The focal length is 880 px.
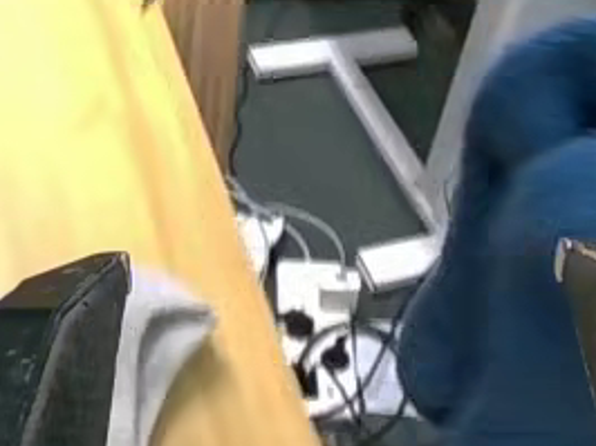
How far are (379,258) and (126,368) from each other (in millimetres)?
941

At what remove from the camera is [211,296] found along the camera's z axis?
1.053 ft

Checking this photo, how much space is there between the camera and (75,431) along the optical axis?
0.080 meters

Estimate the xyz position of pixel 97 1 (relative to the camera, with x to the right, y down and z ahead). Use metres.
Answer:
(-0.102, -0.113, 0.437)

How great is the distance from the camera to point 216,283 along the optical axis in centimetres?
32.5

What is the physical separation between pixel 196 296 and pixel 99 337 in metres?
0.230

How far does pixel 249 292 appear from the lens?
1.065ft

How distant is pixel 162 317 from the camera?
289 millimetres

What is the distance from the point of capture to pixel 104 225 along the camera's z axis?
33.8 cm

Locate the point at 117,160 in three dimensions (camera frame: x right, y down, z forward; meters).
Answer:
(-0.075, -0.026, 0.363)

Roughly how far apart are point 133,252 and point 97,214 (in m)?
0.025

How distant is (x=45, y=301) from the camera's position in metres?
0.085

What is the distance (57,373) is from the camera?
7.5cm

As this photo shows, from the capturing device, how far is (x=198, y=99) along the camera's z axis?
482 millimetres

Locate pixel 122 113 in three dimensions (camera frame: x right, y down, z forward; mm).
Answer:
(-78, -49, 383)
